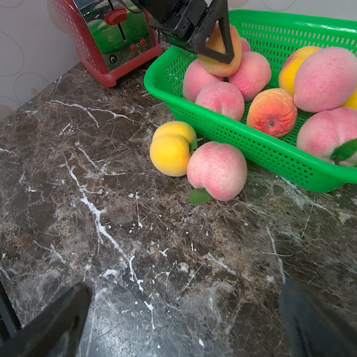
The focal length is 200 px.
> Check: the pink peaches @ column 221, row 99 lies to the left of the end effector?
no
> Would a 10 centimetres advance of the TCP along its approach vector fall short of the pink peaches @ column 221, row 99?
yes
